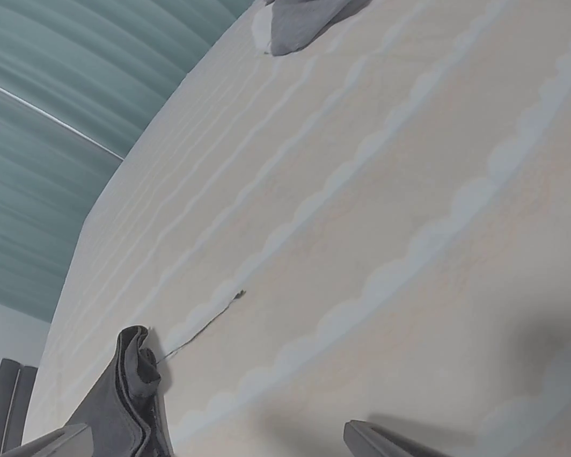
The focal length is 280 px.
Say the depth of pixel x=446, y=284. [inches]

4.3 in

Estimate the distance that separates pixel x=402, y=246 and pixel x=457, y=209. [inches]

1.2 in

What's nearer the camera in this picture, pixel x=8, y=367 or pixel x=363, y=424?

pixel x=363, y=424

